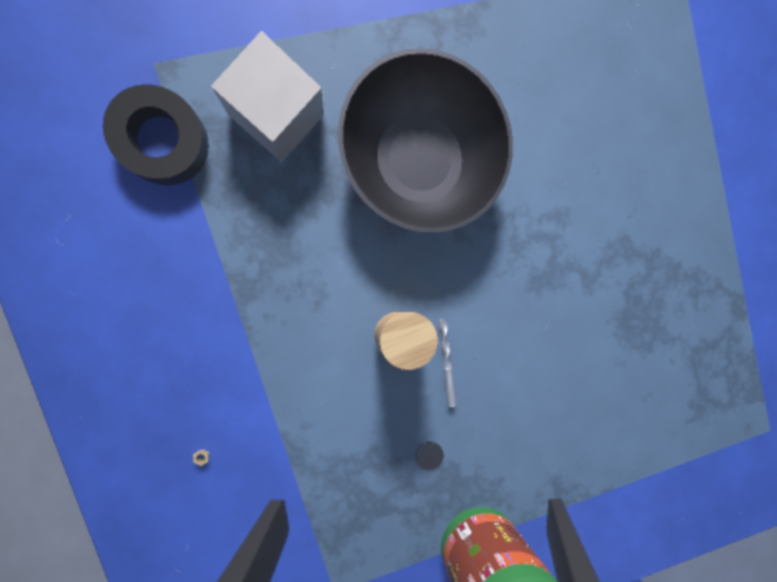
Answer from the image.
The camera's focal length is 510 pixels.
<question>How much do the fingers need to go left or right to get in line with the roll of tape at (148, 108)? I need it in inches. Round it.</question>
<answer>7 in to the left</answer>
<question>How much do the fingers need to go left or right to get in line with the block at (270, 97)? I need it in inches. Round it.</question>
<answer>4 in to the left</answer>
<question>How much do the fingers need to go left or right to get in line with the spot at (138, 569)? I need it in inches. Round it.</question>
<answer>9 in to the left</answer>
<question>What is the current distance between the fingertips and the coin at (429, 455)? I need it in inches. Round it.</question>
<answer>~11 in</answer>
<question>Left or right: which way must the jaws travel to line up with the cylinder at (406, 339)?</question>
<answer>Left</answer>
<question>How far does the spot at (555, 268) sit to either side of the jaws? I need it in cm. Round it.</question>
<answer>10 cm to the right</answer>
